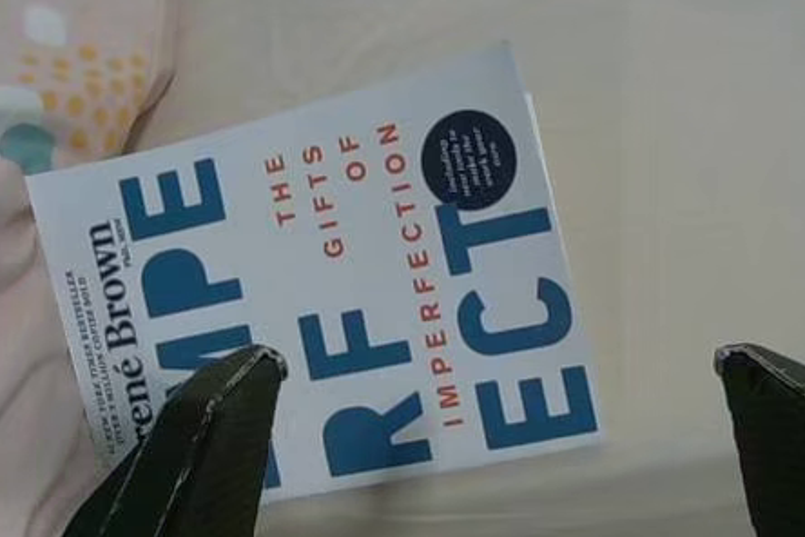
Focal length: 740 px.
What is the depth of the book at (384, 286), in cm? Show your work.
Physical size ≈ 19.4 cm
Edges: (76, 367), (560, 241)
Size in pixels = √((560 − 76)² + (367 − 241)²) = 500 px
Distance from the camera = focal length × physical size / size in pixels = 740 × 19.4 / 500 = 28.7 cm
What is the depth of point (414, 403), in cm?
27.6
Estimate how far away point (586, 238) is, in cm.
29.7
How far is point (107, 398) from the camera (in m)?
0.291
